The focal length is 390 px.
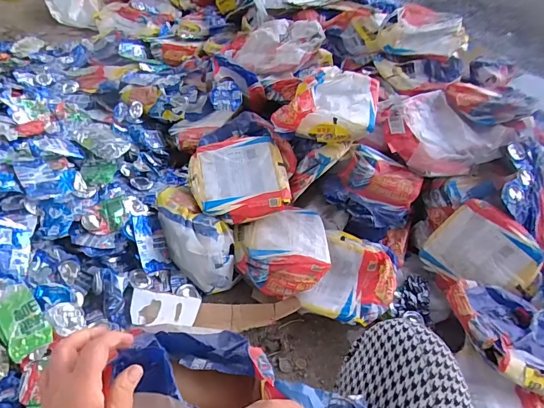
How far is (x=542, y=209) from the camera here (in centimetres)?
101.9

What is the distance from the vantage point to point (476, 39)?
2473 mm

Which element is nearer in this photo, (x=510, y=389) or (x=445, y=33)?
(x=510, y=389)

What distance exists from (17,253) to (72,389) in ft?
2.271

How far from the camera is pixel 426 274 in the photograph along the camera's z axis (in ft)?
3.330

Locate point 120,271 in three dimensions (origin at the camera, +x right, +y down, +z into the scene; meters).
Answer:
(-0.373, 0.165, 0.965)

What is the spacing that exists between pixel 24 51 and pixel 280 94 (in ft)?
3.924

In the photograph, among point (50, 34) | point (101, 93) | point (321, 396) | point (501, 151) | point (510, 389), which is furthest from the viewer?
point (50, 34)

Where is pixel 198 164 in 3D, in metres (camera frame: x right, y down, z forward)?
(-0.200, -0.107, 1.067)

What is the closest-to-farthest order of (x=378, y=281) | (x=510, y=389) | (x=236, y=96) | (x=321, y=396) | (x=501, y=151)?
(x=321, y=396)
(x=510, y=389)
(x=378, y=281)
(x=501, y=151)
(x=236, y=96)

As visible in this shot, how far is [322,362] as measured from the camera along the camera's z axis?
35.89 inches

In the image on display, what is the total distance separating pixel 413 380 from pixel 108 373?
0.338 metres

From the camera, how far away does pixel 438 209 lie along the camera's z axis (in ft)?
3.440

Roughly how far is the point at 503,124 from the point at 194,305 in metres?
0.995

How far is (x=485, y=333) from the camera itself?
74.4 cm

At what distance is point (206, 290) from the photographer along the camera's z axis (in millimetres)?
987

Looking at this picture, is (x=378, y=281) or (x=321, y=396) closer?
(x=321, y=396)

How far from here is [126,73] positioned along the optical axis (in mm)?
1520

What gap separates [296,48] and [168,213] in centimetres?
70.9

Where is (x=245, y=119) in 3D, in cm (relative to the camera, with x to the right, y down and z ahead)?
(-7.9, -25.3, 117.7)

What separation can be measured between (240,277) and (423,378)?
629mm

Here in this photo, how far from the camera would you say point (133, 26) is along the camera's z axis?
184.6 centimetres

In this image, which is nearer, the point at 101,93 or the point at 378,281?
the point at 378,281
